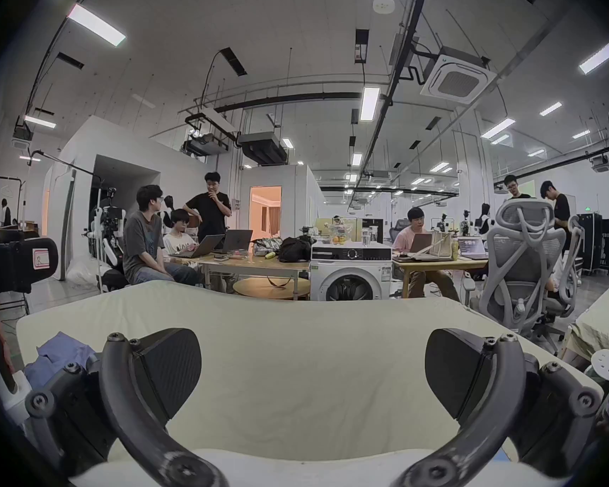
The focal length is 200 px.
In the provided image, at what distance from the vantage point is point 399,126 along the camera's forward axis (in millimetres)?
6283

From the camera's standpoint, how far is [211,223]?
241.6 cm

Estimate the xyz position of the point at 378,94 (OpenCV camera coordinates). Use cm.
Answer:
(128.2, -261.5, 272.7)

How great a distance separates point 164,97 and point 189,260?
22.659 feet

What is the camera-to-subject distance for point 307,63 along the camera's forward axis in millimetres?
3735

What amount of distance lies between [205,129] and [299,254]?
220.06 inches

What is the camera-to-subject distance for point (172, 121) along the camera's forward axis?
188.60 inches

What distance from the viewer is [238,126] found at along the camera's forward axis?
5.30 m

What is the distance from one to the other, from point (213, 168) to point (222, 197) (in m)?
4.22

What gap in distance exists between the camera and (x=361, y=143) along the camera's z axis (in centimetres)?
757.7

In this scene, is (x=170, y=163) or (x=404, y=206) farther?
(x=404, y=206)

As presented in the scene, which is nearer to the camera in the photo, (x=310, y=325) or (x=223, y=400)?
(x=223, y=400)

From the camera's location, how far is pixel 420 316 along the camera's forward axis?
78.4 centimetres

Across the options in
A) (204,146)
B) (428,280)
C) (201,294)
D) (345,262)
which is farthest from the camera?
(204,146)

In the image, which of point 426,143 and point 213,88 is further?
point 426,143

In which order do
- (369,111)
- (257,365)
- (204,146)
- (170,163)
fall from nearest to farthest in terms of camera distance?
(257,365) < (369,111) < (170,163) < (204,146)

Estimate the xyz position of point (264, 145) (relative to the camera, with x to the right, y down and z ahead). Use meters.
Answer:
(-1.122, -2.689, 5.058)

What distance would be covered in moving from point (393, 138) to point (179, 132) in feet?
26.43

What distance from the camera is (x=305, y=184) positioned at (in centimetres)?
635.3

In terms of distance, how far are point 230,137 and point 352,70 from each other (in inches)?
152.77

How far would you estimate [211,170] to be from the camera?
5.83m

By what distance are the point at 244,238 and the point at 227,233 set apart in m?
0.19

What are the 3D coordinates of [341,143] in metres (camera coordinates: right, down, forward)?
(1.492, -4.106, 7.529)
